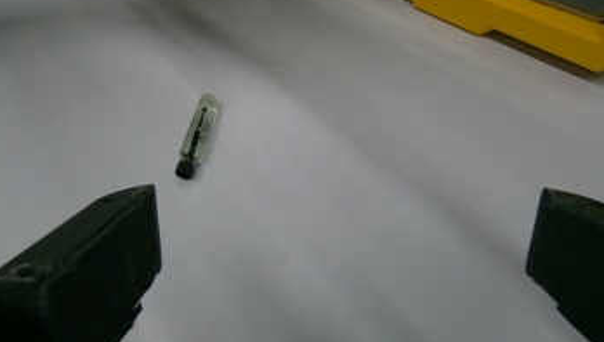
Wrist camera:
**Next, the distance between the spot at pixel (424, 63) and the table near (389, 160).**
0.077 metres

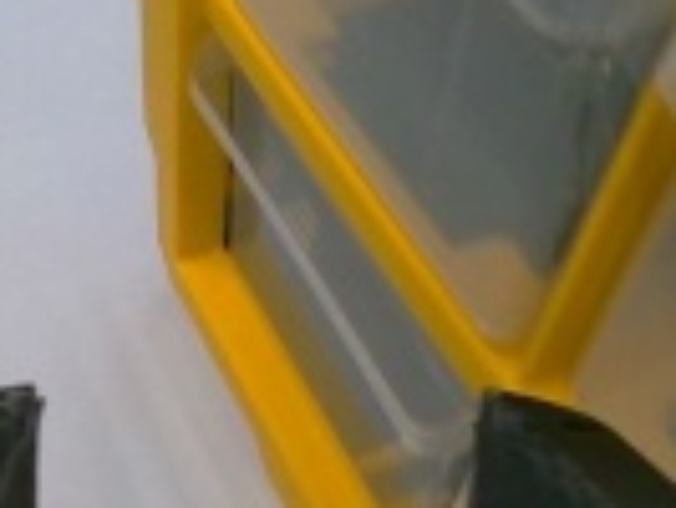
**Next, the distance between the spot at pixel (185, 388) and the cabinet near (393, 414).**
0.094 metres

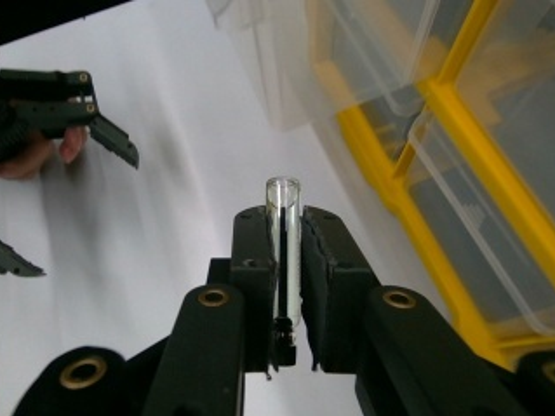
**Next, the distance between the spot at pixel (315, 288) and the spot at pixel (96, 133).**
0.222 metres

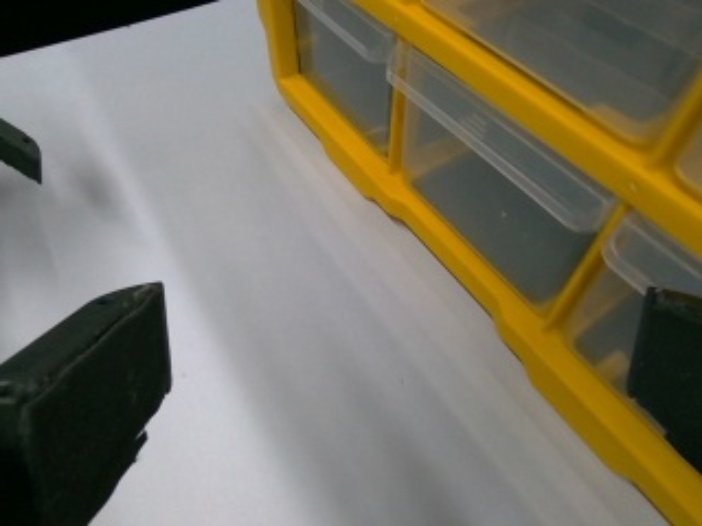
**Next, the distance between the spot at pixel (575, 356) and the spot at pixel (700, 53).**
0.129 metres

